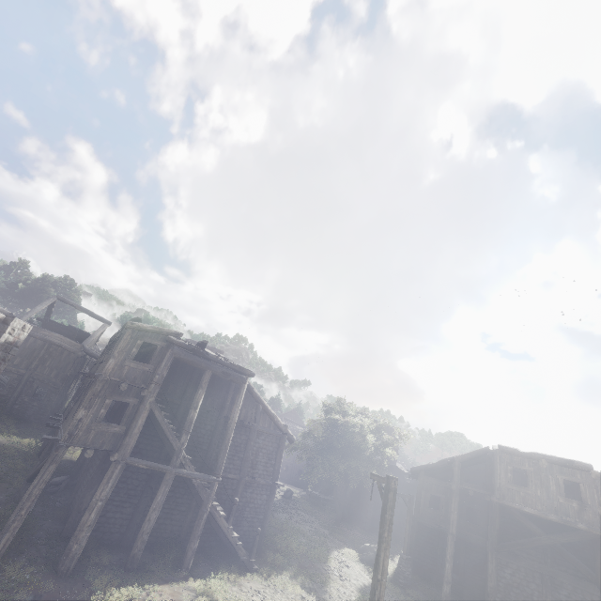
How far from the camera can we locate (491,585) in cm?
1745

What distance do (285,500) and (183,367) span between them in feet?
67.1

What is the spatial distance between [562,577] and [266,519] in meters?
16.7

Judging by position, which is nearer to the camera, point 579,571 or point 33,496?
point 33,496

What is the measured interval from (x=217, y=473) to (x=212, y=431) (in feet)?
9.37

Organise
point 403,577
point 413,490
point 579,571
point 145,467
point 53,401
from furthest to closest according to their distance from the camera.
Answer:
point 413,490 → point 53,401 → point 403,577 → point 579,571 → point 145,467

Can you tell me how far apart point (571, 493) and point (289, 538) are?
61.4 ft

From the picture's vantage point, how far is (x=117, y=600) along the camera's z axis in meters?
10.3

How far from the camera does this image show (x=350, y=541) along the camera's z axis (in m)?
24.8

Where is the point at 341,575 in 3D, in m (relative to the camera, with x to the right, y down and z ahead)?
(2.38, 16.02, 17.53)

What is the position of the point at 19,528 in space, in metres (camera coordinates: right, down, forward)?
(-11.10, 8.99, 11.86)

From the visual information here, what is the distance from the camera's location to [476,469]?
26.1 metres

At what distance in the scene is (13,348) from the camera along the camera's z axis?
12.7 metres

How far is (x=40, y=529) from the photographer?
13.1 m

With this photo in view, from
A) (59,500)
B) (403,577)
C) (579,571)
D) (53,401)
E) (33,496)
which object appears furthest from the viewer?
(53,401)

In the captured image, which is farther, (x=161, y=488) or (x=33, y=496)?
(x=161, y=488)

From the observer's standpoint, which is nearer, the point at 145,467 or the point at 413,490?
the point at 145,467

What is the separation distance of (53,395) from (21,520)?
14.4 m

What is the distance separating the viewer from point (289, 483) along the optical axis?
43.5 metres

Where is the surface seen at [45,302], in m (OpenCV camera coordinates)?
(-21.99, 0.20, 25.92)

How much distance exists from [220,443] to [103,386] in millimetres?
7606

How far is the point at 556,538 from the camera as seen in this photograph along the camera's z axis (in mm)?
16469

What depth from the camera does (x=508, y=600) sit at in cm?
1694
